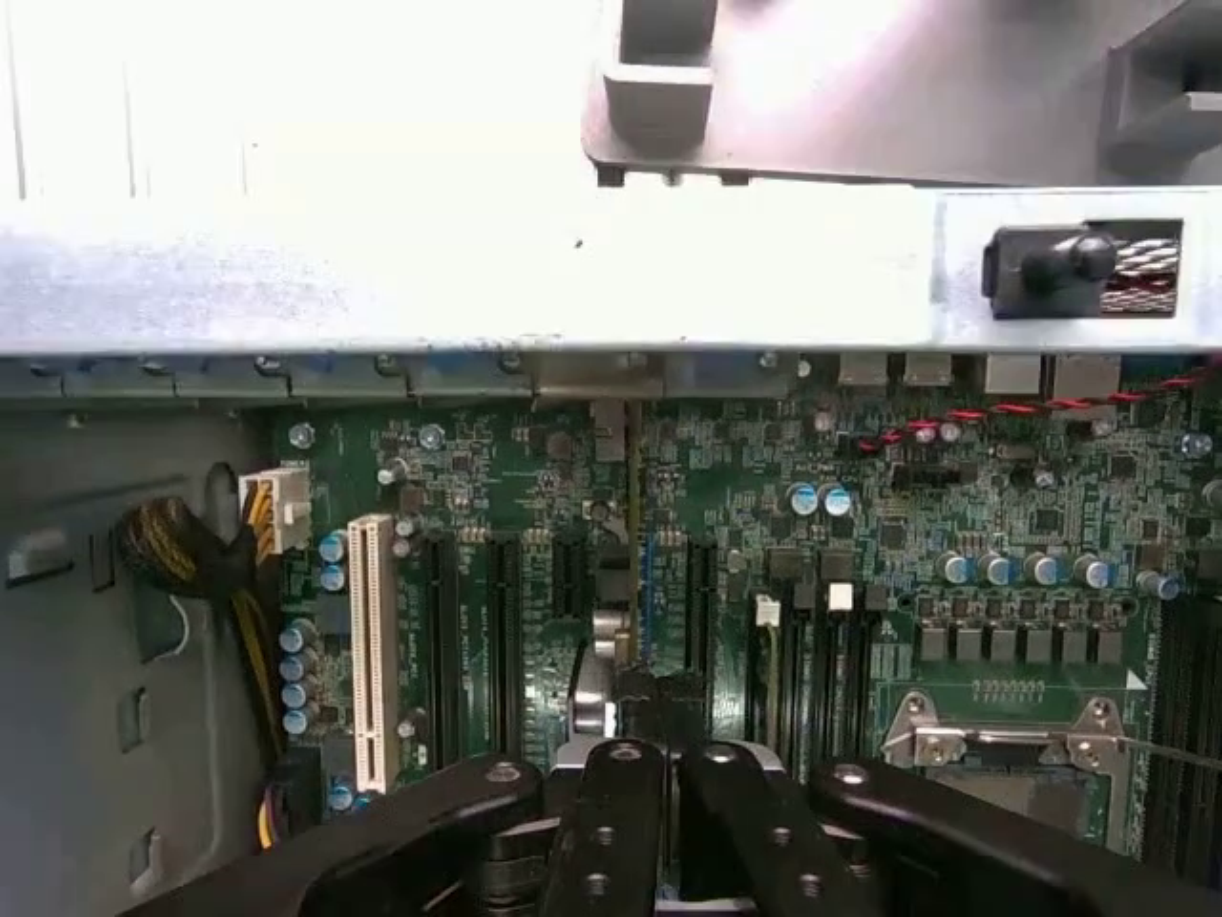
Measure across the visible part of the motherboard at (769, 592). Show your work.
True span ≈ 27.3 cm
Endpoints: (284, 566), (1161, 614)
Apparent span = √((1161 − 284)² + (614 − 566)²) = 878 px
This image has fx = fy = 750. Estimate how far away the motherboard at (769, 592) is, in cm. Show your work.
Depth = focal length × true span / apparent span = 750 × 27.3 / 878 = 23.3 cm
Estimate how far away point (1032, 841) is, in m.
0.086
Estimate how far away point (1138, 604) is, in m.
0.226
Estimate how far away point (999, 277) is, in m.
0.076
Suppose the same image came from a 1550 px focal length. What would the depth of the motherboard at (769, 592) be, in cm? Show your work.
Depth = focal length × true span / apparent span = 1550 × 27.3 / 878 = 48.2 cm
